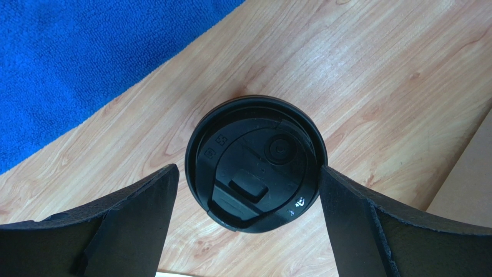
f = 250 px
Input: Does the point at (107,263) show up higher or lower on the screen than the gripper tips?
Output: Lower
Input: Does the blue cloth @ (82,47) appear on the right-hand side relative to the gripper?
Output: No
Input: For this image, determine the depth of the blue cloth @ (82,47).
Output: 4.4 inches
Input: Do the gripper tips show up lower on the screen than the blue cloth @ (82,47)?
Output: Yes
